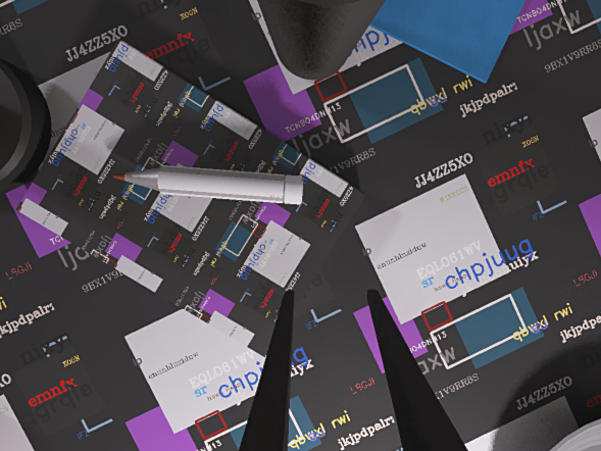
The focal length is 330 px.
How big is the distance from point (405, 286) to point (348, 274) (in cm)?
4.1

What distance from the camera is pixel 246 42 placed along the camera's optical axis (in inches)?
8.60

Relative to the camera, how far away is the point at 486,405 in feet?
0.78

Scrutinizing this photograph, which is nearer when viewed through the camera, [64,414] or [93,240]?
[93,240]

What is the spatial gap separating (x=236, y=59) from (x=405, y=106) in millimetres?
118

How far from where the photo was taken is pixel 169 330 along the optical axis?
229mm

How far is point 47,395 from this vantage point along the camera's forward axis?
230 millimetres

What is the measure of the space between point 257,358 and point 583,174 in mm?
259

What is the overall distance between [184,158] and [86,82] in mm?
87

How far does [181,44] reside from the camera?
0.22m

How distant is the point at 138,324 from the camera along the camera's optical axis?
22.8 cm

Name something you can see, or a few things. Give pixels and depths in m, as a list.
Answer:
- tile (455, 15): 0.217 m
- cup (318, 20): 0.133 m
- marker (219, 184): 0.191 m
- book (180, 234): 0.209 m

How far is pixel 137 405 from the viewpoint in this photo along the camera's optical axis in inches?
9.13

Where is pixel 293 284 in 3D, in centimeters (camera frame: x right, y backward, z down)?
(-0.5, -21.2, 3.7)

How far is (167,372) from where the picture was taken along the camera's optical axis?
0.757ft

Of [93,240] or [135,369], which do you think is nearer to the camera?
[93,240]

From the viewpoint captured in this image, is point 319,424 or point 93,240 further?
point 319,424

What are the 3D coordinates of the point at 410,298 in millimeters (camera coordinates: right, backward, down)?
(76, -231, 51)
